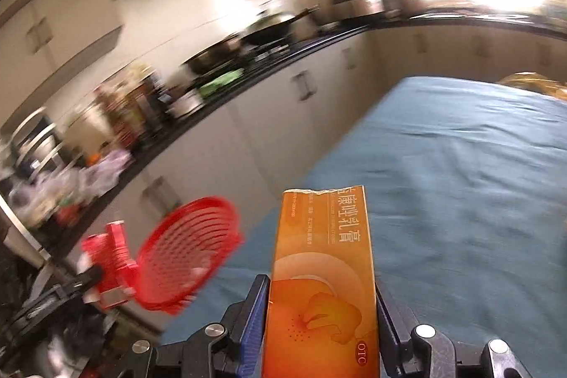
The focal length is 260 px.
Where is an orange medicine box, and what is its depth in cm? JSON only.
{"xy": [320, 339], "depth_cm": 9.5}
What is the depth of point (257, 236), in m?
0.297
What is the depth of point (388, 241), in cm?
23.8
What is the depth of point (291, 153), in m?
1.139
